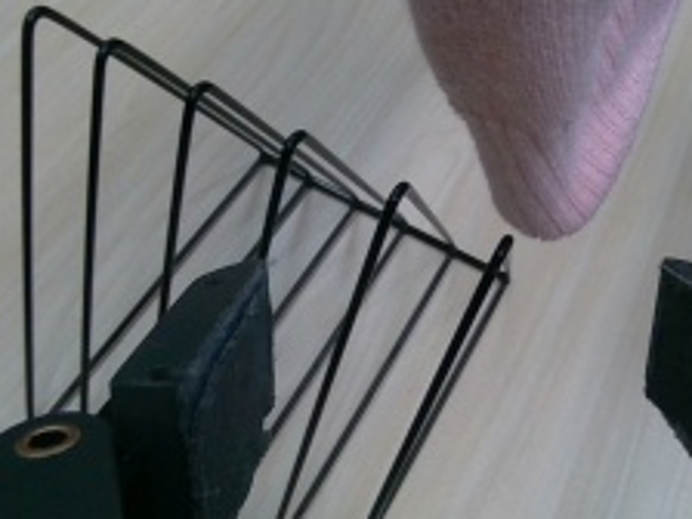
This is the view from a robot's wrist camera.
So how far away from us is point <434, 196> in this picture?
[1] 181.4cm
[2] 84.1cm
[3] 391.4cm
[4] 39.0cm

4

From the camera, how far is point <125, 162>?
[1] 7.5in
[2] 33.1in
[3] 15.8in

3

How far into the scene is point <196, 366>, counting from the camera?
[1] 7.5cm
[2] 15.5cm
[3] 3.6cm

1

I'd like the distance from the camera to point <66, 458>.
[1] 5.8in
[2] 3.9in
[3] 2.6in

3

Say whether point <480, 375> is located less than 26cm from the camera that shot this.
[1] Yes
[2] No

2

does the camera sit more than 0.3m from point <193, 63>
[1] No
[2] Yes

2

